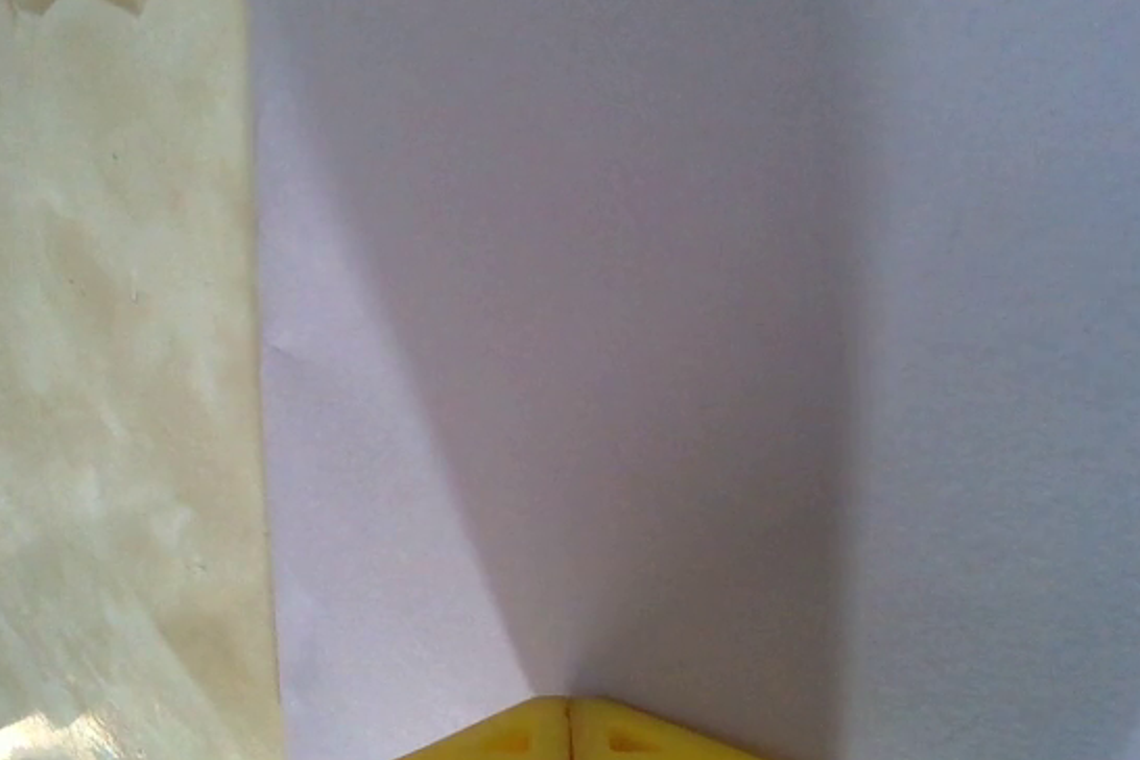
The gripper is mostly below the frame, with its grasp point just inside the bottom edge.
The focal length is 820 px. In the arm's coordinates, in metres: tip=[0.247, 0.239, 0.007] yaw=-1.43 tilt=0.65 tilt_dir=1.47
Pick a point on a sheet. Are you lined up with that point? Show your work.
Sheet: pixel (564, 341)
Where the gripper would land if it went straight down: (574, 738)
Offset right in the picture: about -0.001 m
Offset up in the picture: about 0.046 m
Picture right, in the arm's axes = (cos(yaw), sin(yaw)) = (cos(-1.43), sin(-1.43)) = (0.140, -0.990)
Picture up, in the arm's axes = (-sin(yaw), cos(yaw)) = (0.990, 0.140)
Move = offset right * picture right + offset up * picture up = -0.001 * (0.140, -0.990) + 0.046 * (0.990, 0.140) = (0.045, 0.007) m
New position = tip + move = (0.247, 0.239) + (0.045, 0.007) = (0.292, 0.246) m
Length of the move = sqrt(0.045^2 + 0.007^2) = 0.046 m
Lined up (within 0.02 m)? 0.046 >= 0.02, so no
